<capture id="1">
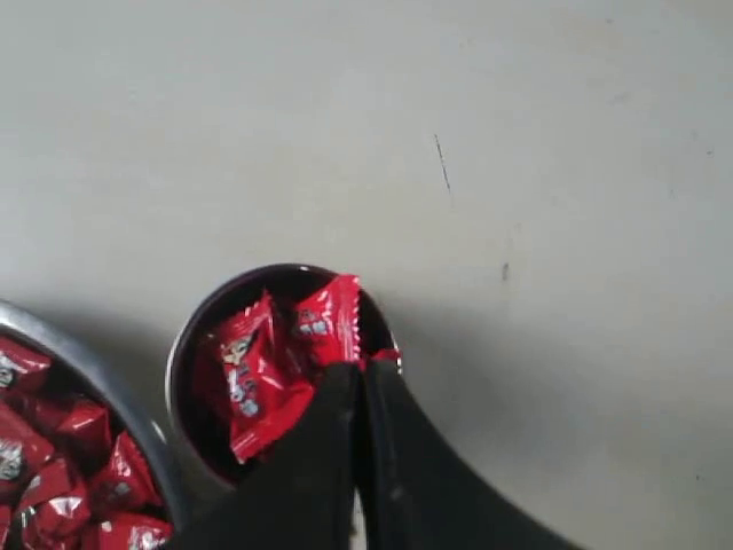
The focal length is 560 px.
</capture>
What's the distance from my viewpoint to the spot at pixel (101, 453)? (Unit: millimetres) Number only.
210

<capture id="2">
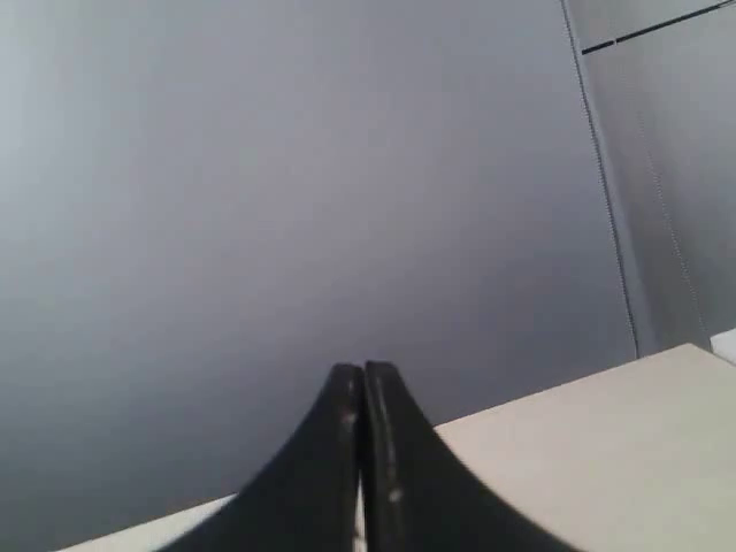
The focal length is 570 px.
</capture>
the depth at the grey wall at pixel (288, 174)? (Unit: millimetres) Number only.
797

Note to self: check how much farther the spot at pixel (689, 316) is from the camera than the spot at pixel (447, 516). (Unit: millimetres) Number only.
828

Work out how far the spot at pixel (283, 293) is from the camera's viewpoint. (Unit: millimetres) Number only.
830

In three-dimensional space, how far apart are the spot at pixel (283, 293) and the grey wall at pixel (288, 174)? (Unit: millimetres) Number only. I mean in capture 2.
174

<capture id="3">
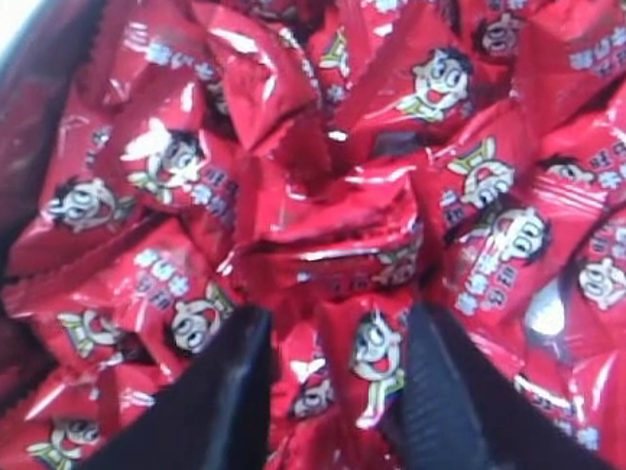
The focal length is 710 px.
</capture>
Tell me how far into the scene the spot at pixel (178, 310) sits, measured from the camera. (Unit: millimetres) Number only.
153

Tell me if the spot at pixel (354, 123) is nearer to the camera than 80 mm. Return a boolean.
false

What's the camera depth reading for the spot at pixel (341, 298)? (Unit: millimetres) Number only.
142

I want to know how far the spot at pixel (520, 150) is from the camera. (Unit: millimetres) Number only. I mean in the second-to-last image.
825

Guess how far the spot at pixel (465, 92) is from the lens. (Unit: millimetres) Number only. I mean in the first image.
269

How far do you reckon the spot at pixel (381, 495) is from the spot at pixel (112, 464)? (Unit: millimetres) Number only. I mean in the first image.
169

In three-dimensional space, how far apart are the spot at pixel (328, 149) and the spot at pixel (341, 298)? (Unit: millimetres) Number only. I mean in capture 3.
31

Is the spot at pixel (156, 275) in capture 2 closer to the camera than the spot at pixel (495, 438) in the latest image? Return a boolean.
false

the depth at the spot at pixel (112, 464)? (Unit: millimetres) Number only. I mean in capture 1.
205

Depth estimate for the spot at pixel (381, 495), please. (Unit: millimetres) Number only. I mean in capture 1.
72

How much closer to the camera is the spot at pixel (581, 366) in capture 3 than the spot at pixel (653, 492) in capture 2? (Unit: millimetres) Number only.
334

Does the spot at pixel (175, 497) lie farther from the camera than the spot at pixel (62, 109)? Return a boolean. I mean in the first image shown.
false

